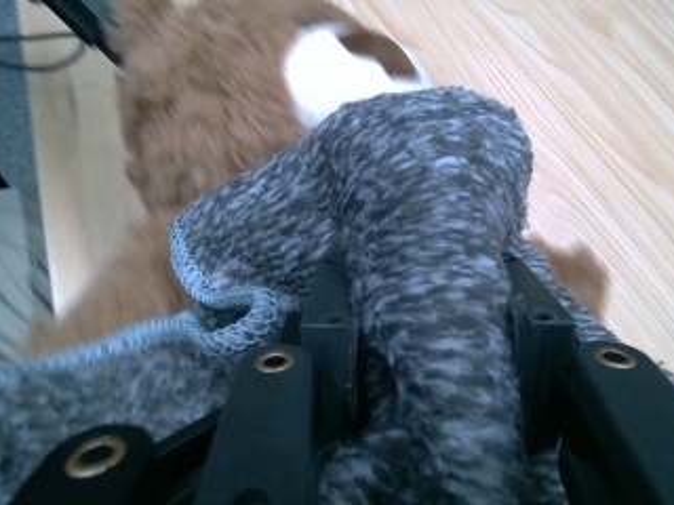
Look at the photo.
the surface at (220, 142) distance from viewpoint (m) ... 0.182
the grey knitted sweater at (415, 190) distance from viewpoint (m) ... 0.086
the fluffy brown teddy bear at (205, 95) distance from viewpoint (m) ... 0.186
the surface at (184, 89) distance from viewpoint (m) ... 0.186
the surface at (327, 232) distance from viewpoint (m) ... 0.107
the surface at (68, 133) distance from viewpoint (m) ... 0.283
